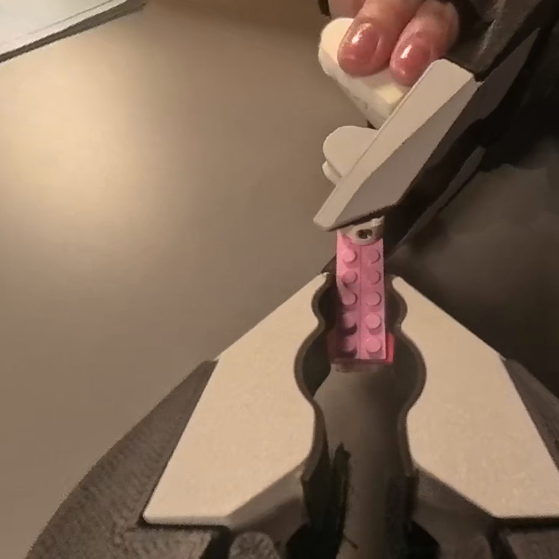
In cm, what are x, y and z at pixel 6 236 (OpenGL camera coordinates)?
(-10.6, 1.5, -19.9)

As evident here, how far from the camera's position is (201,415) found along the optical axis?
0.083 m

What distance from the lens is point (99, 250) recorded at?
0.654 ft

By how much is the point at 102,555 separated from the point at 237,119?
8.90 inches

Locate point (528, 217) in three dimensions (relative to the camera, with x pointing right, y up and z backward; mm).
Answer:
(157, 39, -241)

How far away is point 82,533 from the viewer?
0.065 m

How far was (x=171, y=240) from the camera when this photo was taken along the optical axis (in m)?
0.206

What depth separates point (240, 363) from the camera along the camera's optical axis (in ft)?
0.317

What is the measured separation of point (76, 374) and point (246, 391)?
0.107 metres

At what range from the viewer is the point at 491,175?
0.256 metres

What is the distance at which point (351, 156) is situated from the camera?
0.188 meters

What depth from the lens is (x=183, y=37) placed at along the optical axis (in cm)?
27.7

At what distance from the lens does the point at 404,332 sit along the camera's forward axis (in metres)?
0.100

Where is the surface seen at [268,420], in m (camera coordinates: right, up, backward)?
(-0.001, -0.027, -0.080)
